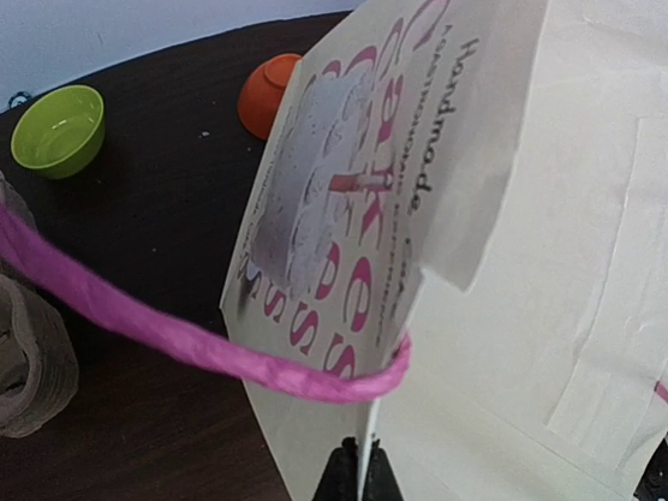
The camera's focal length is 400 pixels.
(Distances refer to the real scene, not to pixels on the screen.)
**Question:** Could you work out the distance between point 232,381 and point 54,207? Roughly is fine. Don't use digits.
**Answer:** eleven inches

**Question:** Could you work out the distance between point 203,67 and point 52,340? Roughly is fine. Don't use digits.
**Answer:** fourteen inches

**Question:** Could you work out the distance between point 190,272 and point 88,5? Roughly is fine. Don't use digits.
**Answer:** fourteen inches

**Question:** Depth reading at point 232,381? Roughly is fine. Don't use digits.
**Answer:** thirteen inches

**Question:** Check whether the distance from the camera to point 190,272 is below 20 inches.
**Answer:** yes

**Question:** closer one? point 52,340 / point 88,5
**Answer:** point 52,340

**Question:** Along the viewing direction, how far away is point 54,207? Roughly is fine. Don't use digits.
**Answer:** fourteen inches

